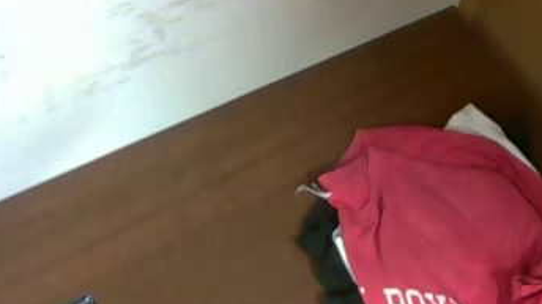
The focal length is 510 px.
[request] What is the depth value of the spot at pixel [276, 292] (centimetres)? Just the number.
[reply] 58.0
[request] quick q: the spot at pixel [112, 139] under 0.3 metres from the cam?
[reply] No
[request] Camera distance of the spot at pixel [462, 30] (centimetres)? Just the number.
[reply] 72.9
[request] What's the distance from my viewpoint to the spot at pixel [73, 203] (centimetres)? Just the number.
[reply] 67.0
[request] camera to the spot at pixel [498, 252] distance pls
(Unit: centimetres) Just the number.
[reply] 53.8
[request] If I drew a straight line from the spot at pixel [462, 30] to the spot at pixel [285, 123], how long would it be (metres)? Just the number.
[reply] 0.303
